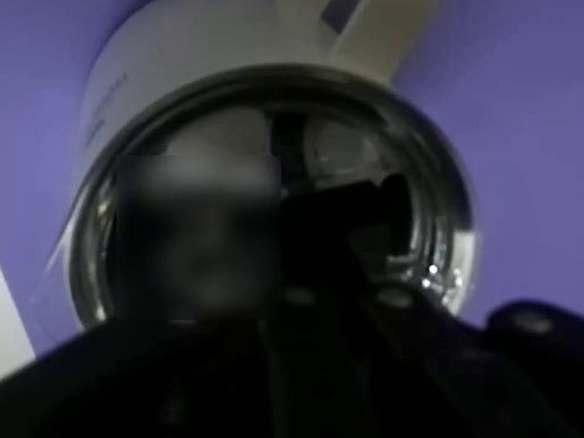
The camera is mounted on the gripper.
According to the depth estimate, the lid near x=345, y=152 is 17.9 cm from the camera.
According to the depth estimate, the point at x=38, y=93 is 25.3 cm from the camera.
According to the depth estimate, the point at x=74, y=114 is 25.8 cm from the camera.
